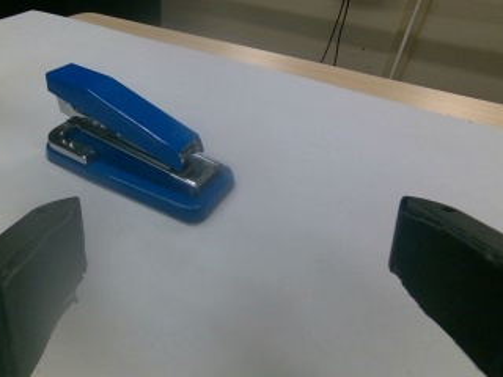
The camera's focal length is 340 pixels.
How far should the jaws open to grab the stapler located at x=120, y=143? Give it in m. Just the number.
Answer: 0.058
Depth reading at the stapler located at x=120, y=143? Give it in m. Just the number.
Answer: 0.218
